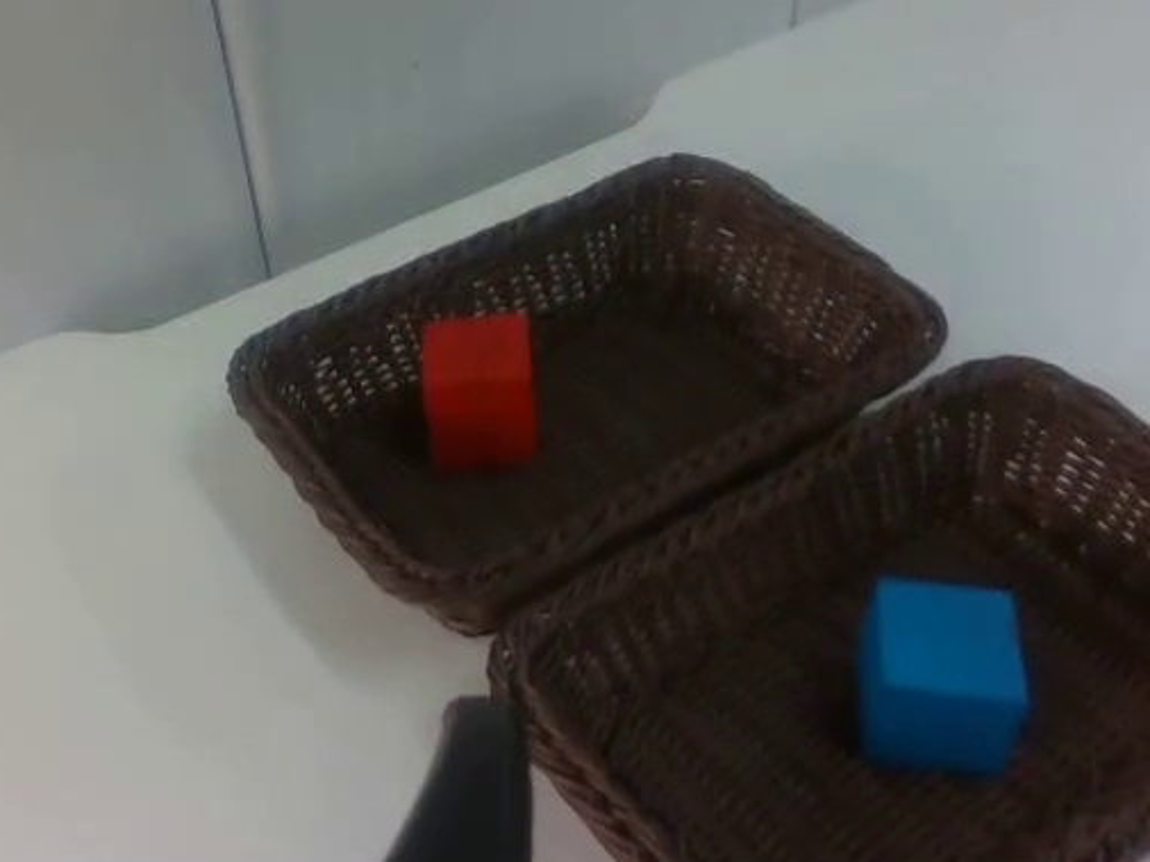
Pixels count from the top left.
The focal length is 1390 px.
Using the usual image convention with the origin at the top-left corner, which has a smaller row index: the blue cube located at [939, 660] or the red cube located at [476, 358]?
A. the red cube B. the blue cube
A.
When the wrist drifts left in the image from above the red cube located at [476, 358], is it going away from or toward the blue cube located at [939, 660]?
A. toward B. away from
B.
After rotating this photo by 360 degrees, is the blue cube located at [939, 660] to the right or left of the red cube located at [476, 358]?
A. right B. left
A.
